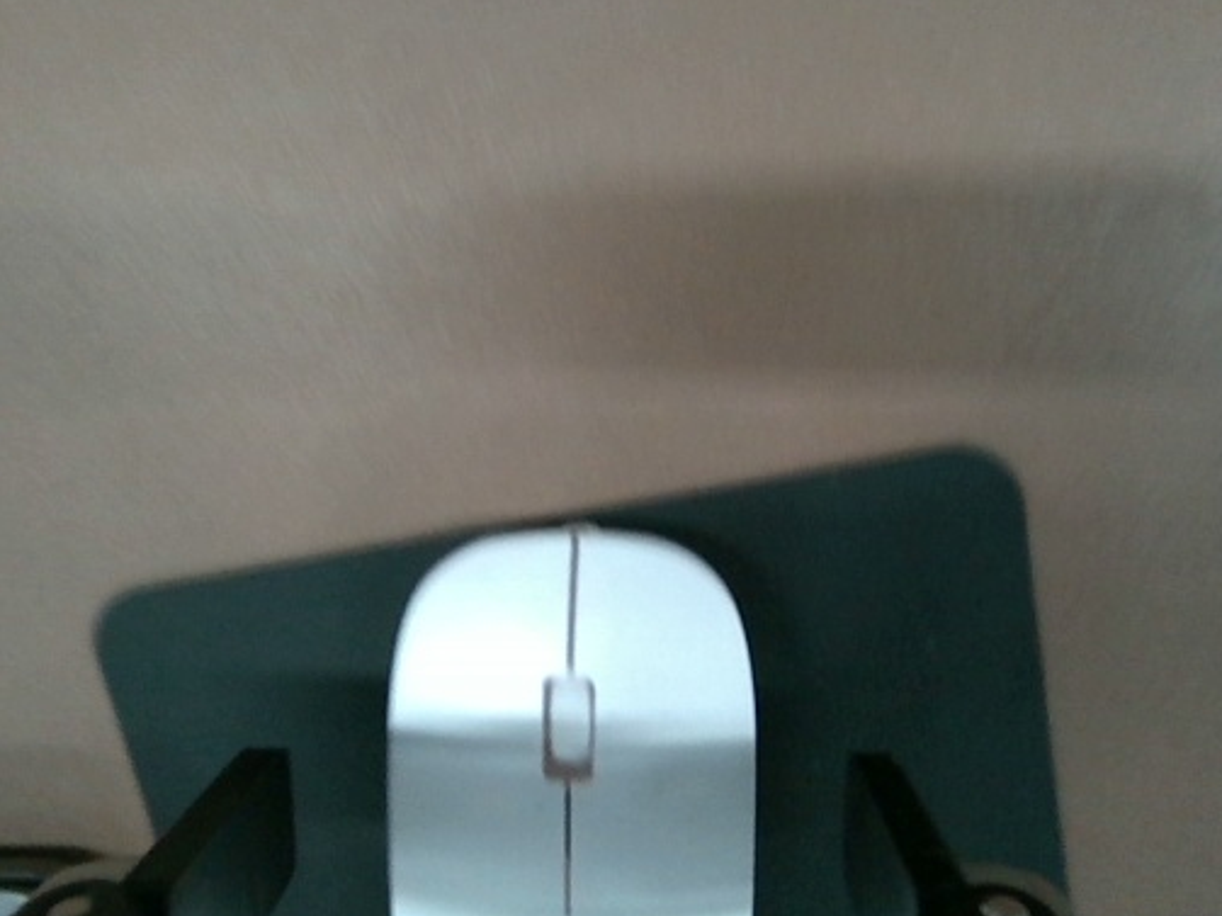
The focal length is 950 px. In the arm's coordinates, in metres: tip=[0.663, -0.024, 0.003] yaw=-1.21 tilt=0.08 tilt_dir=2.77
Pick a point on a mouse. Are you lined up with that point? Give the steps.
Mouse: at (574, 679)
Going straight down, the gripper lands at: (568, 803)
Error right in the picture ≈ 0.003 m
Error up in the picture ≈ 0.028 m
Picture right, in the arm's axes = (cos(yaw), sin(yaw)) = (cos(-1.21), sin(-1.21)) = (0.353, -0.936)
Picture up, in the arm's axes = (-sin(yaw), cos(yaw)) = (0.936, 0.353)
Move = error right · picture right + error up · picture up = 0.003 · (0.353, -0.936) + 0.028 · (0.936, 0.353) = (0.027, 0.007) m
Target = tip + move = (0.663, -0.024) + (0.027, 0.007) = (0.690, -0.017) m
Length of the move = √(0.027² + 0.007²) = 0.028 m
Lined up (within 0.02 m)? 0.028 ≥ 0.02, so no
